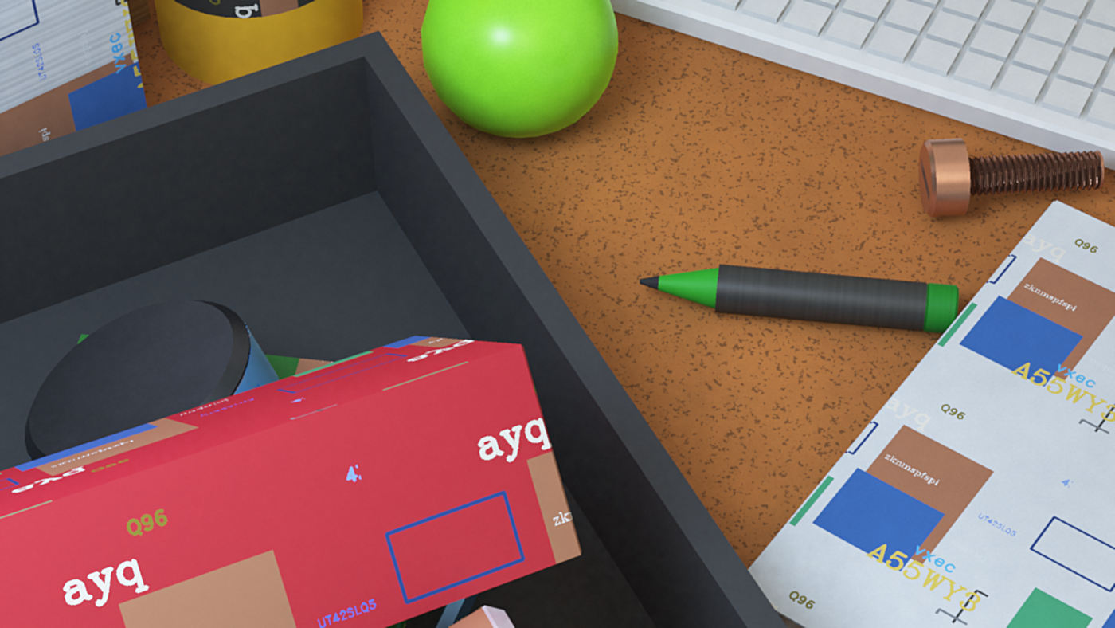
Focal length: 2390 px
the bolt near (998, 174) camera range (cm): 93.9
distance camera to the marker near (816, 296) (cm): 90.1
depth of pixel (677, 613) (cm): 79.0
